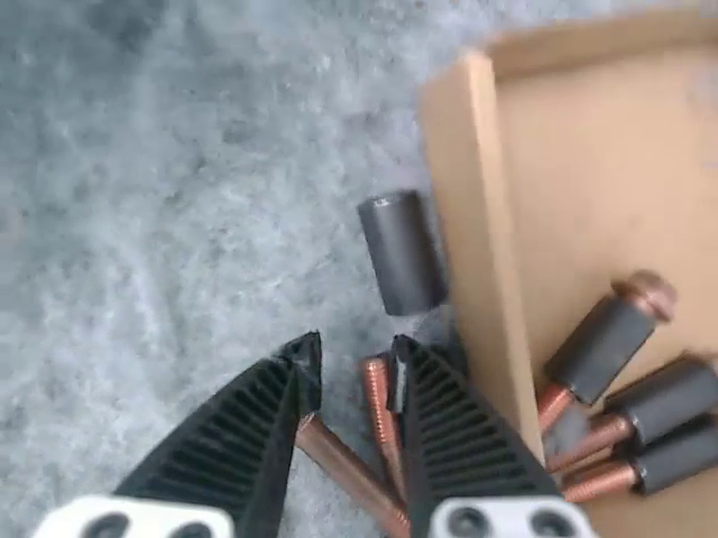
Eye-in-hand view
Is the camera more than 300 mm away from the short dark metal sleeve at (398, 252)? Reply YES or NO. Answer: NO
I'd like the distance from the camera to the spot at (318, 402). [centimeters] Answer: 12.2 cm
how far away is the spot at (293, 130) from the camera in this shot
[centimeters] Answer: 15.1 cm
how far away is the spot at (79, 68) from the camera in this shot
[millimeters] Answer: 135 mm
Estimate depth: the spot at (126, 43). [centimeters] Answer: 13.8 cm
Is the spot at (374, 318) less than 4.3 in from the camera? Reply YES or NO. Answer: NO
